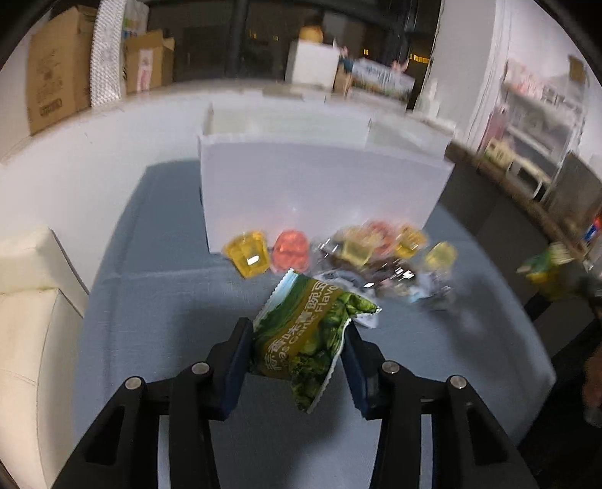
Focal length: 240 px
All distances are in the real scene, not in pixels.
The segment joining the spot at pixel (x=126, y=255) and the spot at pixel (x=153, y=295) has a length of 7.1 centimeters.
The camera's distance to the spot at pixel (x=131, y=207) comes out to 27.1 centimeters.
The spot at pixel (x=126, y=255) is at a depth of 20.6 centimeters.
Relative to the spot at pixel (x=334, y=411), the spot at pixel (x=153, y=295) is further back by 4.4 centimeters.
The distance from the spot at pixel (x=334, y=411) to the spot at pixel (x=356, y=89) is 92.5 centimeters.
